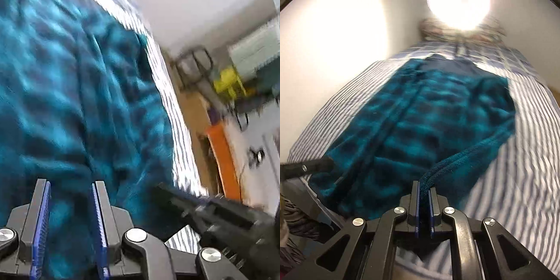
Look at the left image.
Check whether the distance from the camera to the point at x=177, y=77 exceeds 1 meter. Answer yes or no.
yes
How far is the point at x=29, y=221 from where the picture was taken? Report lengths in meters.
Maybe 0.084 meters.
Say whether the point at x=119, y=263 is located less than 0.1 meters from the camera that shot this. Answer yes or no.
yes
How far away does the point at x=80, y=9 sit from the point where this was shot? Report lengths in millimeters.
Close to 439 millimeters.
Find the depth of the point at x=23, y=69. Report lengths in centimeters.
Its depth is about 23.8 centimeters.
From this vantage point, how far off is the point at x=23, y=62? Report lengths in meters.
It's roughly 0.239 meters from the lens.
